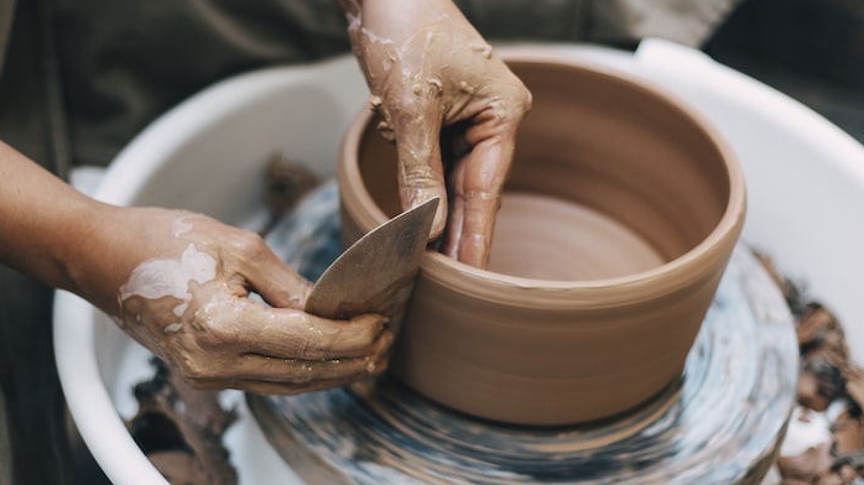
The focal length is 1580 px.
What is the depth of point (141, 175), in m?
0.85
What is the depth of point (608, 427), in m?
0.76
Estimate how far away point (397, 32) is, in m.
0.75
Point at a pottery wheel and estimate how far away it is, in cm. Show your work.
Location: (547, 465)
Opposite edges: (272, 443), (781, 436)
Size in pixels = √((781 - 272)² + (443 - 436)²) = 509 px
Real size ≈ 24.1 cm
Depth = focal length × real size / size in pixels = 1580 × 24.1 / 509 = 74.8 cm
